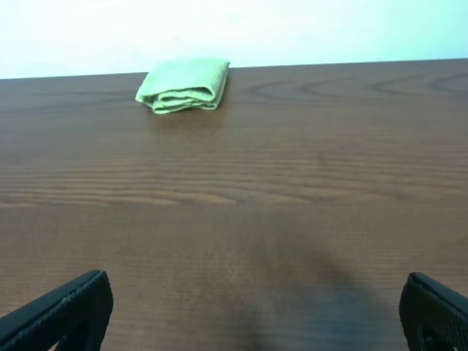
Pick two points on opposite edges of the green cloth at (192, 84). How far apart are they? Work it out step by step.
Real size ≈ 12.6 cm
Edge pixels: (140, 89), (224, 82)
Size in the image = √((224 - 140)² + (89 - 82)²) = 84 px
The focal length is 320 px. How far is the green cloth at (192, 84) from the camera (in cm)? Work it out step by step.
Distance = focal length · real size / size in the image = 320 · 12.6 / 84 = 48.0 cm
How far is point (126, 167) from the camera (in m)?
0.385
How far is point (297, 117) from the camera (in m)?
0.447
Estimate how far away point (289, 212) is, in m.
0.315
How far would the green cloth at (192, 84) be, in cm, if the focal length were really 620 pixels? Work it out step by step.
Distance = focal length · real size / size in the image = 620 · 12.6 / 84 = 93.0 cm
